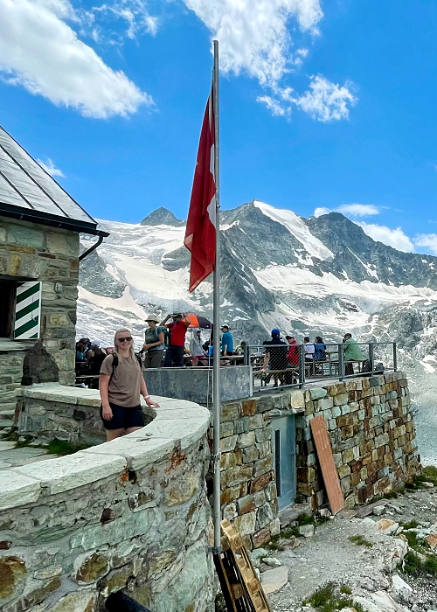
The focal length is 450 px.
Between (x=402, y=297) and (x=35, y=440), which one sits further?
(x=402, y=297)

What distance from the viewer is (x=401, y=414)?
46.3ft

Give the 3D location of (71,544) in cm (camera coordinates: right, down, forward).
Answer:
(-75, 121, 227)

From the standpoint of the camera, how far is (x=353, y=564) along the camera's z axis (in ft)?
21.7

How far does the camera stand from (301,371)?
9.81 metres

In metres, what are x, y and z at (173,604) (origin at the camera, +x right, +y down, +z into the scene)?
(-0.29, 1.94, 2.90)

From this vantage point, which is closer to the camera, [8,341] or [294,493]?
[8,341]

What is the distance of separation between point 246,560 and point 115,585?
8.93 feet

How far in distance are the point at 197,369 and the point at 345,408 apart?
5167 mm

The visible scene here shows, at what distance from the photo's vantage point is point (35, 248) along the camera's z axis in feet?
22.0

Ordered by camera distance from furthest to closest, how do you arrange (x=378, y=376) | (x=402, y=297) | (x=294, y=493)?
1. (x=402, y=297)
2. (x=378, y=376)
3. (x=294, y=493)

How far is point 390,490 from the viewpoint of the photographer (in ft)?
40.5

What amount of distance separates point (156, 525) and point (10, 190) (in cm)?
573

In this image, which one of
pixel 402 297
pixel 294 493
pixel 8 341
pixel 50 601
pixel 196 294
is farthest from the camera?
pixel 402 297

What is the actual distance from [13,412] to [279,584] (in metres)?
4.33

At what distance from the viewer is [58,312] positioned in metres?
6.98

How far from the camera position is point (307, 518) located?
874 centimetres

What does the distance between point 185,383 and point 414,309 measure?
54.5m

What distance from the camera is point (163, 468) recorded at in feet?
9.60

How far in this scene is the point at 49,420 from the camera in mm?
5305

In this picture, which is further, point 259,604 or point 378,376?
point 378,376

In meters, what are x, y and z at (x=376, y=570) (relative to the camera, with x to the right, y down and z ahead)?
(2.26, 3.78, 6.40)

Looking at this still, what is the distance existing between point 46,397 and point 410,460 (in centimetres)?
1249
